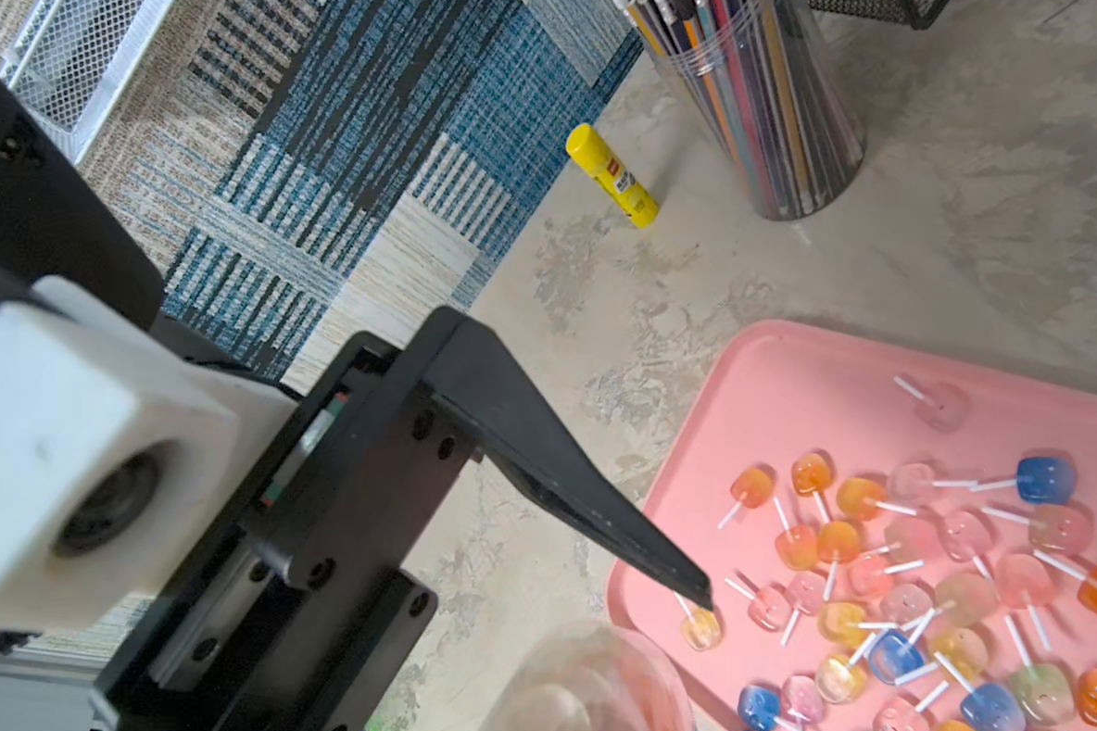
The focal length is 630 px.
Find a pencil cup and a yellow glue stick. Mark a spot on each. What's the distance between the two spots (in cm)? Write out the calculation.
Pencil cup: pixel (739, 60), depth ≈ 34.8 cm
Yellow glue stick: pixel (586, 145), depth ≈ 48.0 cm
Offset in the image plane ≈ 8.2 cm
Depth offset = 48.0 − 34.8 = 13.2 cm
Distance = √(offset in the image plane² + depth offset²) = √(8.2² + 13.2²) = 15.5 cm
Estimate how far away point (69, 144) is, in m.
0.465
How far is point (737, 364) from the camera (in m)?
0.428
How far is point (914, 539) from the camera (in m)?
0.318
